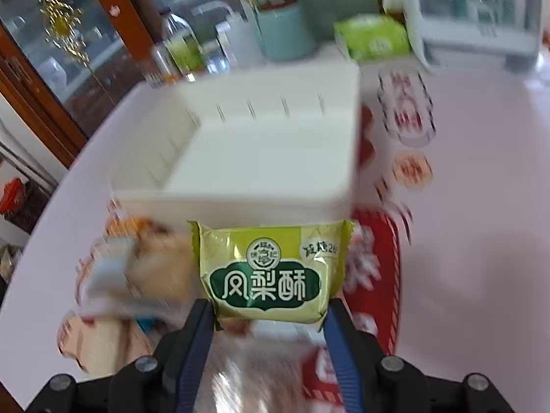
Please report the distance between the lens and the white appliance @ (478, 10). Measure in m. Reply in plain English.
The z-distance from the camera to the white appliance @ (478, 10) is 0.291 m.

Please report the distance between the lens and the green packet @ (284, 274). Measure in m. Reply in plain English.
The z-distance from the camera to the green packet @ (284, 274) is 0.116 m.

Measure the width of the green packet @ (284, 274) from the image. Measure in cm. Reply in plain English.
The estimated width of the green packet @ (284, 274) is 3.7 cm.

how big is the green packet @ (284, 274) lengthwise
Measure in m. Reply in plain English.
The maximum extent of the green packet @ (284, 274) is roughly 0.058 m.

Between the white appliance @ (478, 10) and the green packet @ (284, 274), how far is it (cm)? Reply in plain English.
Measured point to point, the green packet @ (284, 274) and the white appliance @ (478, 10) are 51.9 cm apart.

